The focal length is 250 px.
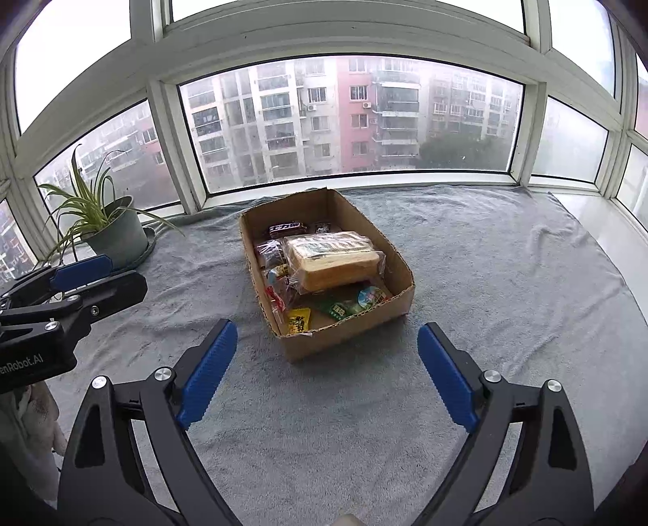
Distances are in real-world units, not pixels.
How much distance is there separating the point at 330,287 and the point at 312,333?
0.247ft

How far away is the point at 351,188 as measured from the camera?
53.2 centimetres

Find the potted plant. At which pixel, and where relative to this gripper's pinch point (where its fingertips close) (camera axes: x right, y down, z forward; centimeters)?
(113, 230), offset (-39.8, -8.3, 21.2)

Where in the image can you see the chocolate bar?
(285, 229)

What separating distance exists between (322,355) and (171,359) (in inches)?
8.00

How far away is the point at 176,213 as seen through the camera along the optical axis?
521 millimetres

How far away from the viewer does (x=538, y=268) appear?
12.88 inches

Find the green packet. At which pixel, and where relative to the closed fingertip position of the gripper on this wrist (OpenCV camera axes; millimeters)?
(340, 308), offset (17, 28, 172)

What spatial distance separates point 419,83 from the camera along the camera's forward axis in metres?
0.411

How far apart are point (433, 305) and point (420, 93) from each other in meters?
0.439

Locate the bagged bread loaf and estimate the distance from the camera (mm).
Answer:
(330, 261), 285 mm

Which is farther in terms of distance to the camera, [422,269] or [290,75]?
[290,75]

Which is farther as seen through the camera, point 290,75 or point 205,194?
point 205,194

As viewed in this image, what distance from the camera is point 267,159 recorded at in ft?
1.672

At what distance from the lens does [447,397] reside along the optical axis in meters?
0.074

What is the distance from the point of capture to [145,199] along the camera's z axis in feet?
1.698

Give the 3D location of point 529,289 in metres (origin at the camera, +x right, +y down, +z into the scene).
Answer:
(0.327, 0.055, 0.297)

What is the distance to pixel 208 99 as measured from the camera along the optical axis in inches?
15.57

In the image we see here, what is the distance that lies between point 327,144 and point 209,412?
521 millimetres

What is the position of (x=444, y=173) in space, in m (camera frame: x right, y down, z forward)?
(0.298, -0.207, 0.554)

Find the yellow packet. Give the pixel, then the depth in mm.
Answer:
(298, 319), 292 mm

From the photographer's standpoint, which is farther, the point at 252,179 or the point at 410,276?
the point at 252,179
